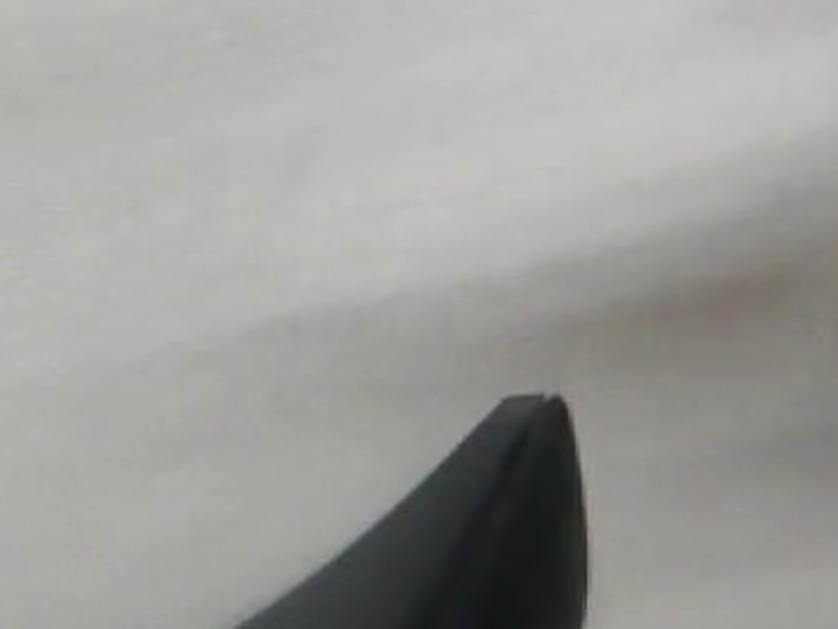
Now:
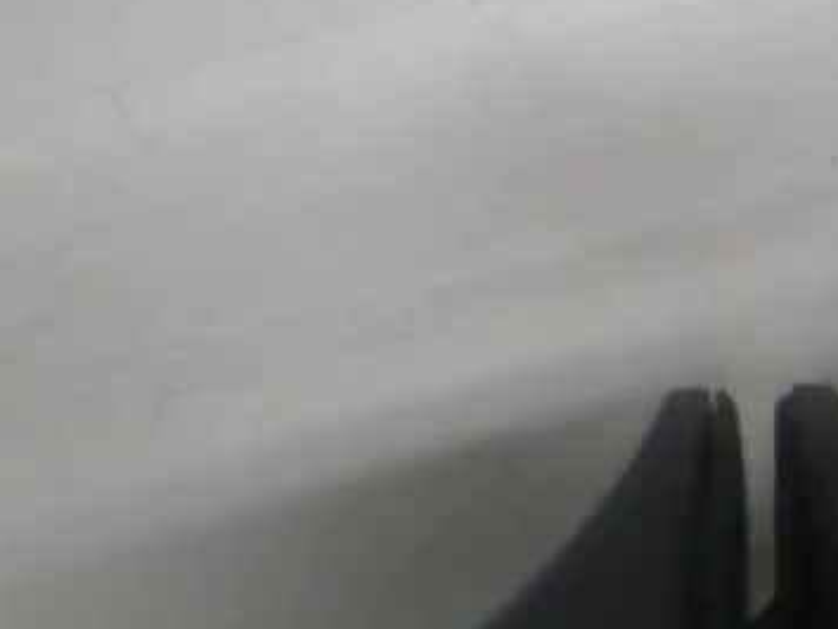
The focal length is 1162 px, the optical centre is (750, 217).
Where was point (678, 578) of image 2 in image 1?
on the gripper
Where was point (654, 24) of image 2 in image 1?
out of view
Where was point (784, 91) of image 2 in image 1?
out of view
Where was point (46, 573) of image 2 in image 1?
[830, 459]
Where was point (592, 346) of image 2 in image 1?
out of view
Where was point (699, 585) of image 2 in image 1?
on the gripper
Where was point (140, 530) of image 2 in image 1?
out of view
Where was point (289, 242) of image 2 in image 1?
out of view
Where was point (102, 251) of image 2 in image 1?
out of view
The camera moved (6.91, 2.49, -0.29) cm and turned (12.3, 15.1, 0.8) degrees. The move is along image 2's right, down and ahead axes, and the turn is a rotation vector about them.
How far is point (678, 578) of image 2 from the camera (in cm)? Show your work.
Match in image 1: it moves with the camera, so can't triangulate
Estimated depth ≈ 7.9 cm
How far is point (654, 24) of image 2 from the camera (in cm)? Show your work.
Match in image 1: out of view, so can't triangulate
Estimated depth ≈ 17.8 cm
